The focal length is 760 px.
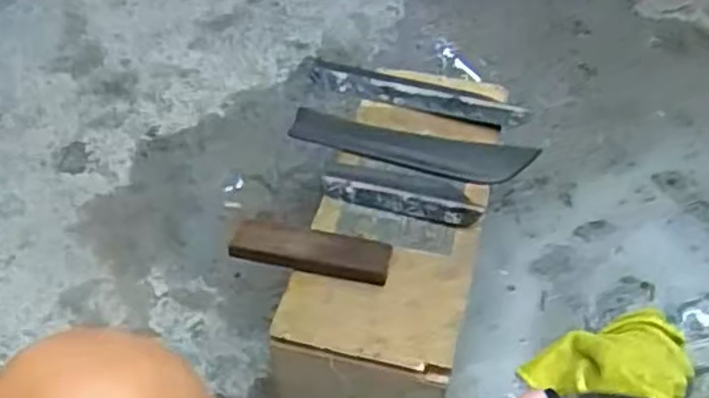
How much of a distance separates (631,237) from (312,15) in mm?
702

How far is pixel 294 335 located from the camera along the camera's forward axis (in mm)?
715

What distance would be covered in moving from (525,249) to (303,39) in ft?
1.881

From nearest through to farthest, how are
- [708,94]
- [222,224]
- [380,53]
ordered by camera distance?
1. [222,224]
2. [708,94]
3. [380,53]

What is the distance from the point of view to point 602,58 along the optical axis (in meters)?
1.255

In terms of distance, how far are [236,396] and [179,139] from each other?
459mm

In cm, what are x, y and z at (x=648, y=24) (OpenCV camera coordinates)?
(51.1, -30.3, 131.1)

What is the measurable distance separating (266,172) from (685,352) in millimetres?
669

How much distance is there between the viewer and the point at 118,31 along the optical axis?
136.2 cm

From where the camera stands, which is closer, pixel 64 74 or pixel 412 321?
pixel 412 321

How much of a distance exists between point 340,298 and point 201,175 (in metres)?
0.445

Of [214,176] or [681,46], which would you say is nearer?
[214,176]

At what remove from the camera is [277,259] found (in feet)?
2.507

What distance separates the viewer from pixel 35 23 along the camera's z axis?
1.385m

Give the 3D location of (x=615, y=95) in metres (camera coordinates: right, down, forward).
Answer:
(0.414, -0.163, 1.194)

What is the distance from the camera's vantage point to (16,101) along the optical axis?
1.227 m

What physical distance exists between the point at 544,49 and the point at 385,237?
632mm

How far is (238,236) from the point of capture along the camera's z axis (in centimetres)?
77.3

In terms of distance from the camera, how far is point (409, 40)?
130.6 cm

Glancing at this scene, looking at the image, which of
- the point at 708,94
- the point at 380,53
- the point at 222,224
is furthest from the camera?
the point at 380,53

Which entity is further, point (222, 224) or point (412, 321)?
point (222, 224)

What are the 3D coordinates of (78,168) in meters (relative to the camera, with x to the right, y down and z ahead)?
(-0.405, -0.044, 1.132)

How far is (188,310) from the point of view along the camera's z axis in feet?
3.144
